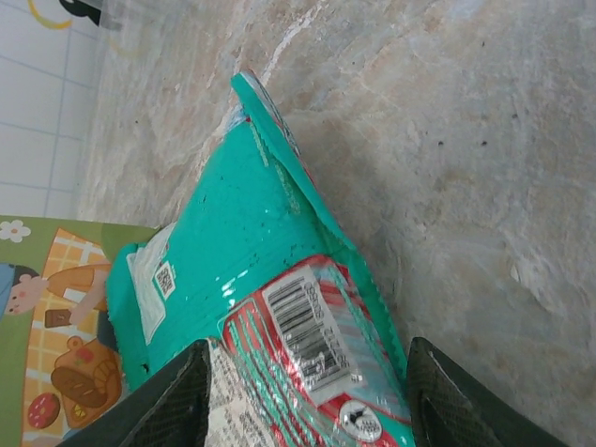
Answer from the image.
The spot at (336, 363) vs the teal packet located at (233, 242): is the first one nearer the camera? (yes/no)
Yes.
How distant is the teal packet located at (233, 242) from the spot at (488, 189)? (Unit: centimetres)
7.6 cm.
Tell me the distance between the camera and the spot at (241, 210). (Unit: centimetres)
11.9 cm.
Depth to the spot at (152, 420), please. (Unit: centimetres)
6.1 cm.
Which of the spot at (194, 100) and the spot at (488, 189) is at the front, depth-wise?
The spot at (488, 189).
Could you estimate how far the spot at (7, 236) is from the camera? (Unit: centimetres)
19.1 cm.
